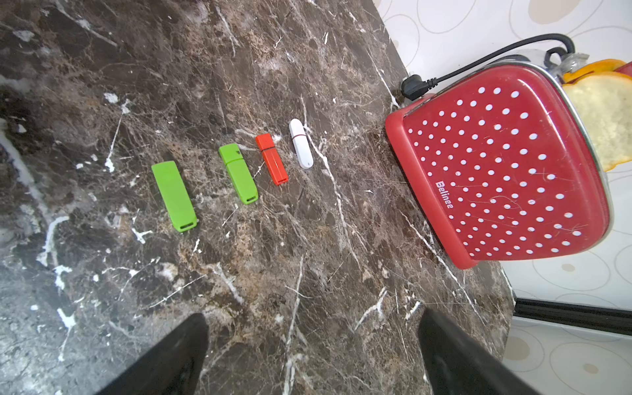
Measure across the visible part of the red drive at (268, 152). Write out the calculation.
Real size ~ 5.6 cm
Edge pixels: (261, 134), (282, 183)
Size in the image = sqrt((282 - 261)**2 + (183 - 134)**2) = 53 px
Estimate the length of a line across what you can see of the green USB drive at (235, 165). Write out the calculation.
Real size ~ 6.0 cm
Edge pixels: (226, 145), (252, 202)
Size in the image = sqrt((252 - 226)**2 + (202 - 145)**2) = 63 px
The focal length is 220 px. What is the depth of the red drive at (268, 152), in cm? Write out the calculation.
Depth = focal length * real size / size in the image = 220 * 5.6 / 53 = 23.2 cm
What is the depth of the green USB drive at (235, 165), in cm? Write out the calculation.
Depth = focal length * real size / size in the image = 220 * 6.0 / 63 = 21.0 cm
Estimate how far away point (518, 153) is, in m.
0.257
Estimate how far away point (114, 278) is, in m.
0.165
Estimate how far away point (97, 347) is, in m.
0.154
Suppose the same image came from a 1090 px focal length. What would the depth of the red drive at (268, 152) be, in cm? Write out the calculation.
Depth = focal length * real size / size in the image = 1090 * 5.6 / 53 = 115.2 cm
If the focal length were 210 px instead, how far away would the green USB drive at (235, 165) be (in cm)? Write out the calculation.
Depth = focal length * real size / size in the image = 210 * 6.0 / 63 = 20.0 cm
